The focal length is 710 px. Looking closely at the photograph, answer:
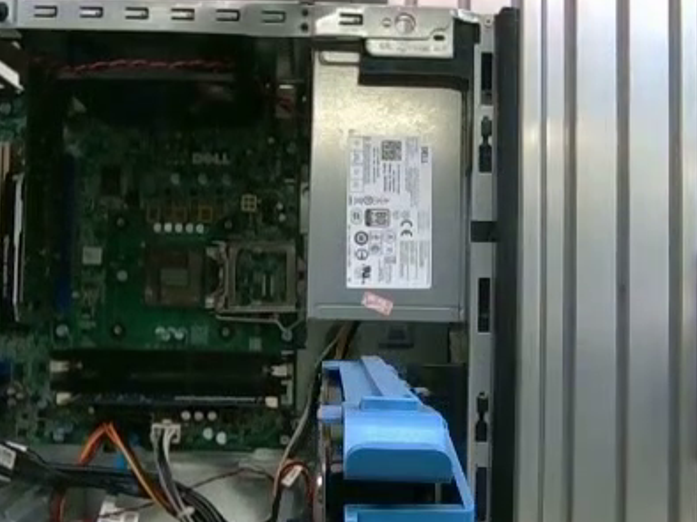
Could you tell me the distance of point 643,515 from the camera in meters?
0.512

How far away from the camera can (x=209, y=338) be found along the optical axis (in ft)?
1.592

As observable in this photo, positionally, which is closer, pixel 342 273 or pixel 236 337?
pixel 342 273

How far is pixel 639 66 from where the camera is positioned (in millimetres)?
533

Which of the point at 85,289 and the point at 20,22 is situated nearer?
the point at 20,22

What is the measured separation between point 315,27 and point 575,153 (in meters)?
0.261

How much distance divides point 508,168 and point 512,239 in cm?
3.5

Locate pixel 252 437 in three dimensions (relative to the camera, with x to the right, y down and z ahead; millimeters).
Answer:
(-67, 123, 483)

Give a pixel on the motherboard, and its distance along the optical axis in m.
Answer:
(158, 255), 0.486 m

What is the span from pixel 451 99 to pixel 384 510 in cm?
28.1

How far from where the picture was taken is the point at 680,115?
53.2 centimetres

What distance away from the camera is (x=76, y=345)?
479mm

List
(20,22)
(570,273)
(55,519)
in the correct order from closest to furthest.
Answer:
1. (20,22)
2. (55,519)
3. (570,273)

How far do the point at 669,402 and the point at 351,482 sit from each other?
0.473 metres

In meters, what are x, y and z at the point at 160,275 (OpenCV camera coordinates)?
(-0.131, 0.010, 0.485)

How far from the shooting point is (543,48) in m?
0.531

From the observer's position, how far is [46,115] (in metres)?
0.444

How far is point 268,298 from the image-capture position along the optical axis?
1.595 feet

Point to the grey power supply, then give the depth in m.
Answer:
(391, 202), 0.355 m
